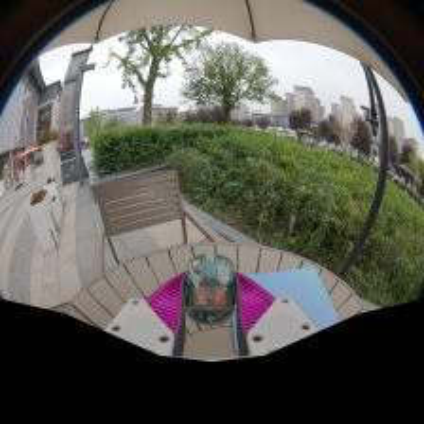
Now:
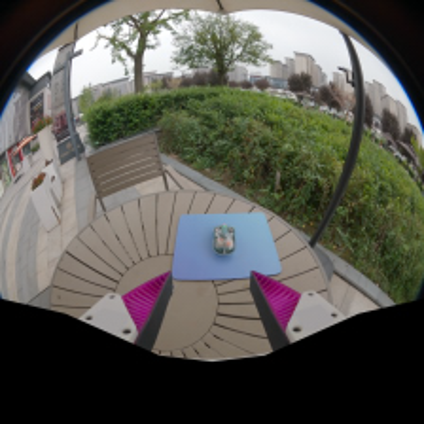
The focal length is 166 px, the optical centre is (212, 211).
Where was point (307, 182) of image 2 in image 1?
[323, 225]
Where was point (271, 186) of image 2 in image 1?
[284, 230]
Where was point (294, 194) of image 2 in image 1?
[309, 237]
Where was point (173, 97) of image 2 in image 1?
[182, 132]
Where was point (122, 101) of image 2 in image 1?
[131, 130]
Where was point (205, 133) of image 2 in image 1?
[215, 173]
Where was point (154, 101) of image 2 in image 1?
[163, 135]
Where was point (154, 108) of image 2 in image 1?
[162, 143]
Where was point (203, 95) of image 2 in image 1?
[211, 133]
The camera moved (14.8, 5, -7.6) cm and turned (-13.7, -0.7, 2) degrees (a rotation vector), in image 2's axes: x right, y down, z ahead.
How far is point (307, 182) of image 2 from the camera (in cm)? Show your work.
In image 1: (323, 225)
Lens distortion: too large to triangulate
Depth ≈ 126.5 cm
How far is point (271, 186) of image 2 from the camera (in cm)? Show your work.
In image 1: (284, 230)
Lens distortion: too large to triangulate
Depth ≈ 166.5 cm
